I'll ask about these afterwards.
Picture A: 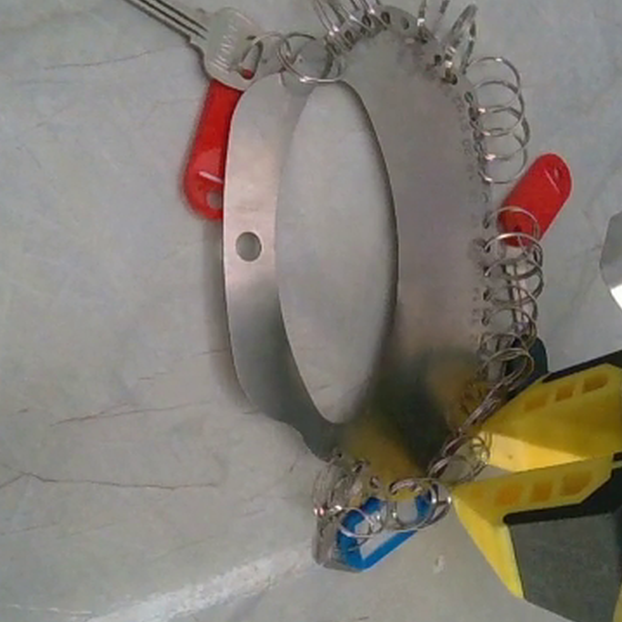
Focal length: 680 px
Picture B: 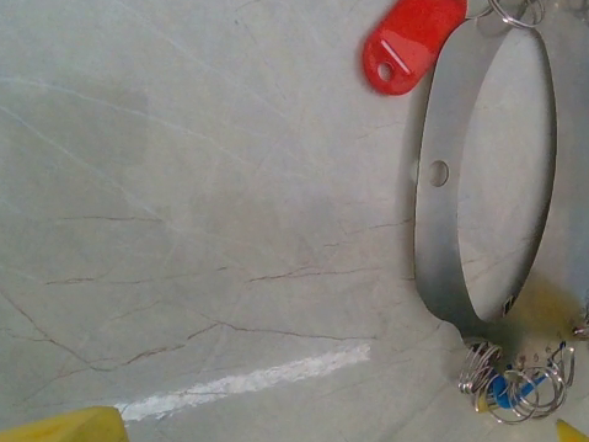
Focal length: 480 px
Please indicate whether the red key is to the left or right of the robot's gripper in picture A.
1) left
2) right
1

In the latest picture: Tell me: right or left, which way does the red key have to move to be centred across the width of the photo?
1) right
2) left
2

